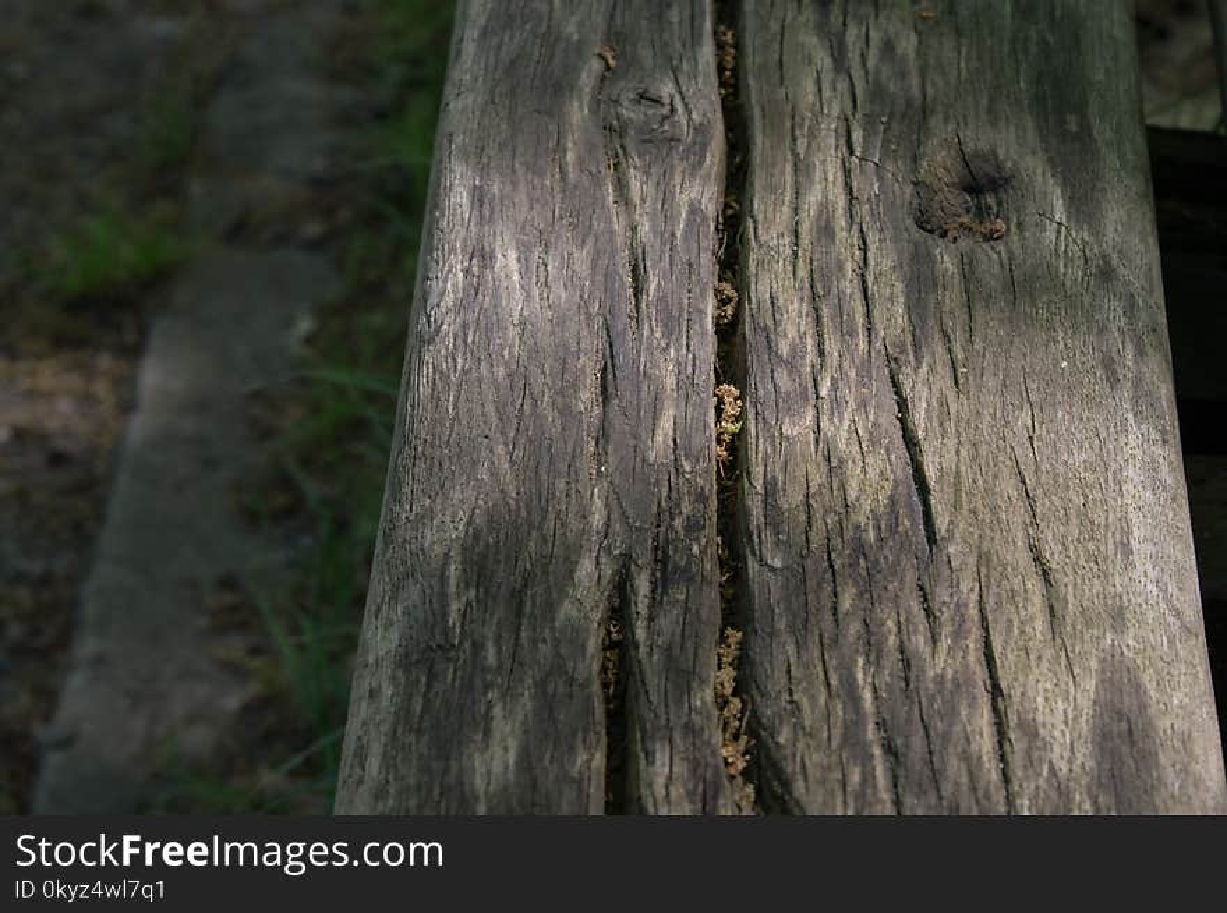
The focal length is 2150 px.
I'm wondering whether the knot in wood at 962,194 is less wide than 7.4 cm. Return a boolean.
true
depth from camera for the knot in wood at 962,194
Close to 80.4 cm.
